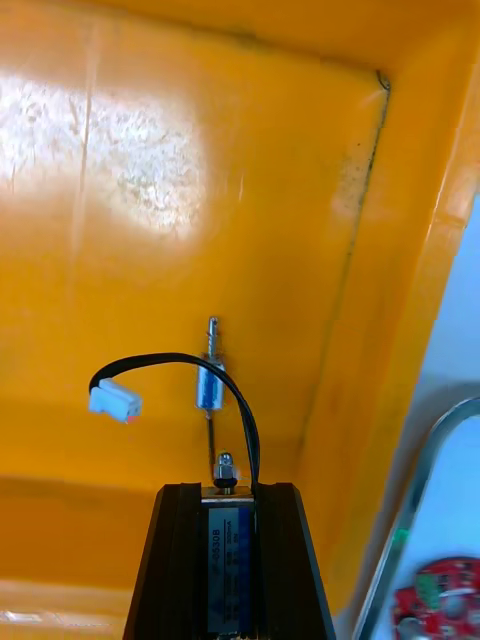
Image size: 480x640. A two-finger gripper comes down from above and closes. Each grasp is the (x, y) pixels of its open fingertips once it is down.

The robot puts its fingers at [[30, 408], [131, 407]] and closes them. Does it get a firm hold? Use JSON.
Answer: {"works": false, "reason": "finger_hits_object"}

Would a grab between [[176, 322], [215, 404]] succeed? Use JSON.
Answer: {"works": false, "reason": "misses"}

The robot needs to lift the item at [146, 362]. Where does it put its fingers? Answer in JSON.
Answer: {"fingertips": [[156, 332], [159, 408]]}

